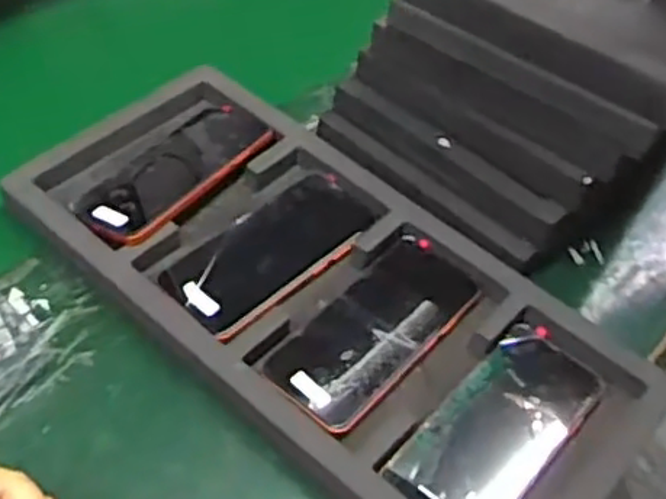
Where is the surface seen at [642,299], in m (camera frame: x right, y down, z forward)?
(0.248, 0.040, 0.697)

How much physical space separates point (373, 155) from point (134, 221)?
213 millimetres

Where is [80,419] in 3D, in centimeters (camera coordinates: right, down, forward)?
(-17.3, 11.7, 59.2)

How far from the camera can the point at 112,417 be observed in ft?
1.97

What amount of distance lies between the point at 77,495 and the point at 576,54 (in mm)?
445

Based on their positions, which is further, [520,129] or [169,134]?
[169,134]

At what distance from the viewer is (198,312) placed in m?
0.62

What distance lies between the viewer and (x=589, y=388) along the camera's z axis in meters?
0.62

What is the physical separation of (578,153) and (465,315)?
147mm

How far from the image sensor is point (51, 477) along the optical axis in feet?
1.83

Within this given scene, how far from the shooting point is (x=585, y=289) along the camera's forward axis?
71.3 cm

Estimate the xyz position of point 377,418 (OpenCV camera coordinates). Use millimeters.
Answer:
(30, 114, 585)

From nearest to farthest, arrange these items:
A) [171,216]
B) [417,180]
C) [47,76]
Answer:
1. [171,216]
2. [417,180]
3. [47,76]

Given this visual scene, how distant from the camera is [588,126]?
2.064ft

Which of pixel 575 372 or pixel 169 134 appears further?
pixel 169 134

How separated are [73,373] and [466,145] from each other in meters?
0.35

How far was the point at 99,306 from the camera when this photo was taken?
0.65m

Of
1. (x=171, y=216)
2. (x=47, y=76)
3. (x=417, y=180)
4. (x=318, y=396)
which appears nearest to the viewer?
(x=318, y=396)

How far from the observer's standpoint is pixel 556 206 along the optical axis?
0.67 meters

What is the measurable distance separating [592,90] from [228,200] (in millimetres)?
296

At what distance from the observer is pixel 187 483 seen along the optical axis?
57.0 cm

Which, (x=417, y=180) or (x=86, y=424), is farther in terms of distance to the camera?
(x=417, y=180)

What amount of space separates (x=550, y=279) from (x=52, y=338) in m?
0.40
